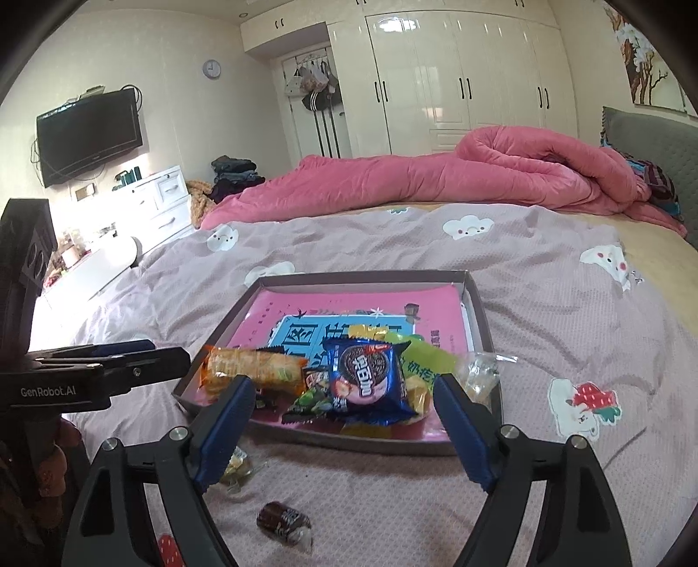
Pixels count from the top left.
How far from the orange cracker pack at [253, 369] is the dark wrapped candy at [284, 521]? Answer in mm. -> 132mm
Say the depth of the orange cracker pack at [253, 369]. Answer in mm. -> 222mm
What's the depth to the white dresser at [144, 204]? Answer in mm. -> 1146mm
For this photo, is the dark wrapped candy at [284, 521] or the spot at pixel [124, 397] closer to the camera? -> the dark wrapped candy at [284, 521]
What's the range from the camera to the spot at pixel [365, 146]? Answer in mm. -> 2332mm
